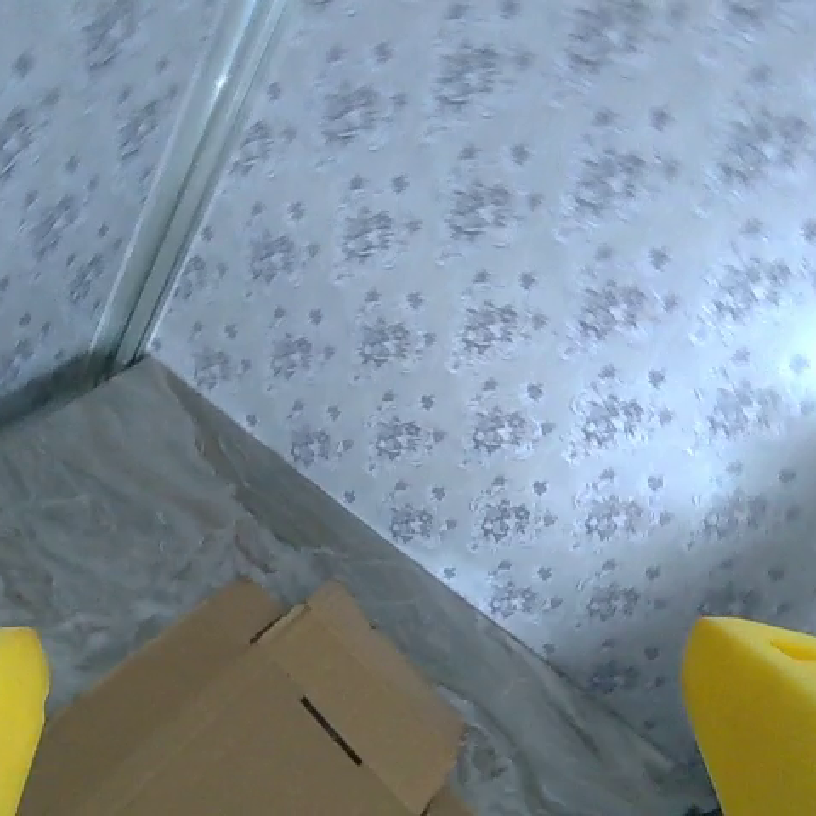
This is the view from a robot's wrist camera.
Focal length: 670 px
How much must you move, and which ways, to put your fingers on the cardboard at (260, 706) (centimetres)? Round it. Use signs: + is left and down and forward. (6, 30, 24)
